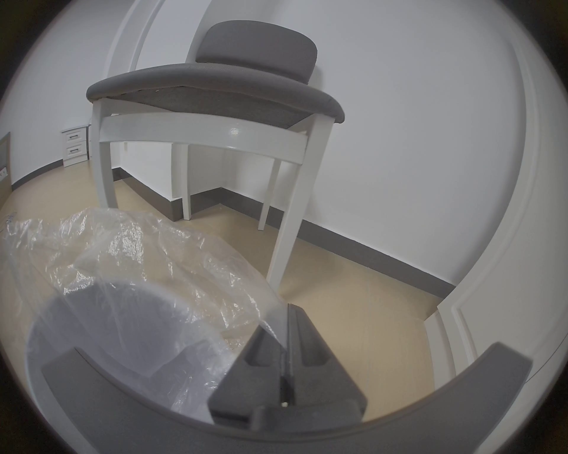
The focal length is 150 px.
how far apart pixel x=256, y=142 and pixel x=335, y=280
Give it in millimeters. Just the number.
500
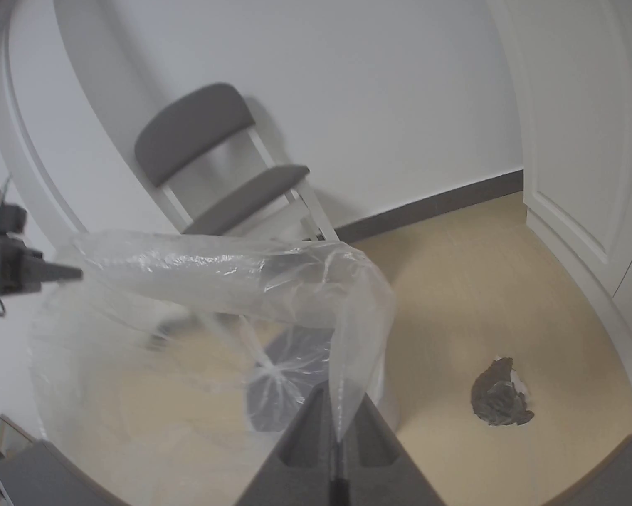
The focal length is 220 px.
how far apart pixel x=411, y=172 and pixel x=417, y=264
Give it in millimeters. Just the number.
332
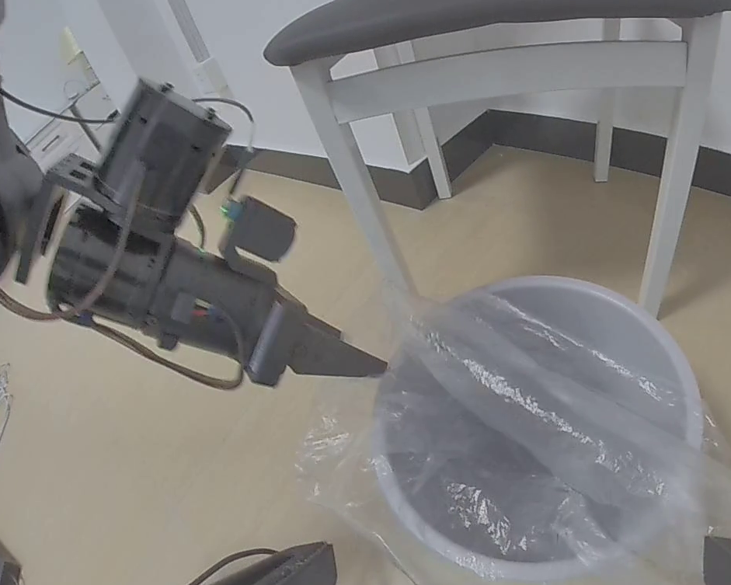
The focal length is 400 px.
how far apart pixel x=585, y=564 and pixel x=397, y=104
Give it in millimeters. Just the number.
378
